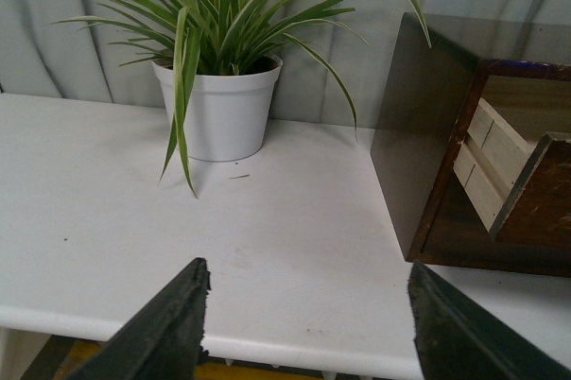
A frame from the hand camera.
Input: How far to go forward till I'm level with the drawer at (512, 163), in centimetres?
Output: Projected onto the approach axis, the distance from the fingertips to the drawer at (512, 163) comes to 15.2 cm.
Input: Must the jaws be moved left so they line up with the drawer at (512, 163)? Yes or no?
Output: No.
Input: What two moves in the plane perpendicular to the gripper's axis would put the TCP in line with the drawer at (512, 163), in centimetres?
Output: The in-plane displacement from the gripper axis to the drawer at (512, 163) amounts to 15.5 cm to the right and 3.3 cm down.
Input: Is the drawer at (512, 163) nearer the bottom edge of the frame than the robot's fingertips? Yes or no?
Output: No.
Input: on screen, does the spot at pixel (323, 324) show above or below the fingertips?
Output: In the camera image, the spot at pixel (323, 324) is below the fingertips.
